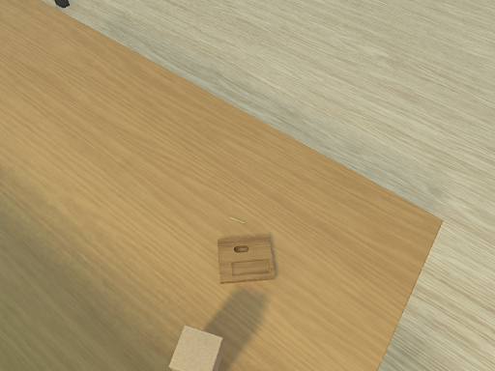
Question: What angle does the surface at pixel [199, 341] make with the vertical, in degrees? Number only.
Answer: 90

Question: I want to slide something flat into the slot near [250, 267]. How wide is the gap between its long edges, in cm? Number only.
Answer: 2.4

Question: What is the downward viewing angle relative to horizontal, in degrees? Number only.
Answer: 54

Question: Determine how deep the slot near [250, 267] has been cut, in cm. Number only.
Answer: 0.4

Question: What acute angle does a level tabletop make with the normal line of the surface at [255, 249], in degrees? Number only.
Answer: 90

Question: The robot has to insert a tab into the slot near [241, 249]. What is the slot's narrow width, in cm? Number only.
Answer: 1.3

